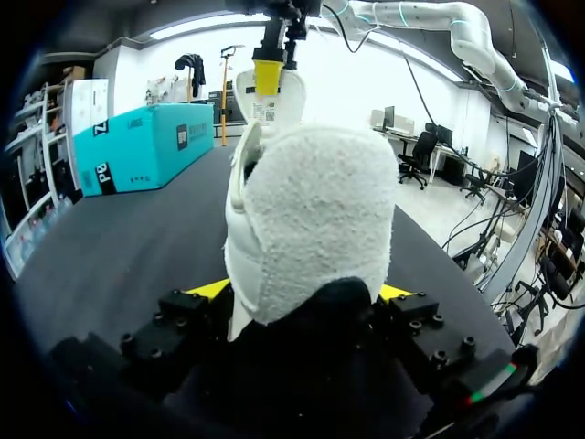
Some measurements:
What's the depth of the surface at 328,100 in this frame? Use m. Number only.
2.748
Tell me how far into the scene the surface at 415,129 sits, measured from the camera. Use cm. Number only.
315.9
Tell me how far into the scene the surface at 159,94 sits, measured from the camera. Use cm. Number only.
204.0
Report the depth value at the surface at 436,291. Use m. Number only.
0.133
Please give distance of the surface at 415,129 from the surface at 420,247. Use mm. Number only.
4179
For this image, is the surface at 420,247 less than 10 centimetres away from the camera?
no
